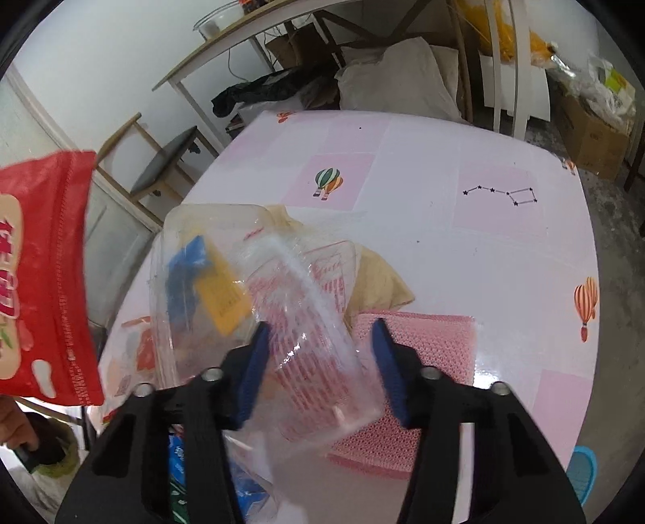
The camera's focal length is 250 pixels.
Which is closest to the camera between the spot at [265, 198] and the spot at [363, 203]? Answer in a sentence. That would be the spot at [363, 203].
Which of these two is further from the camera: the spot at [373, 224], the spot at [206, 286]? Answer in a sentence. The spot at [373, 224] sits farther back.
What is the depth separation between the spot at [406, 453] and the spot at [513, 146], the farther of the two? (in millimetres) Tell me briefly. Just about 97 mm.
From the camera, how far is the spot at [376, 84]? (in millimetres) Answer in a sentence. It's about 775 mm away.
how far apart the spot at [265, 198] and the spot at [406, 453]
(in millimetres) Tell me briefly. Best guess: 305 mm.
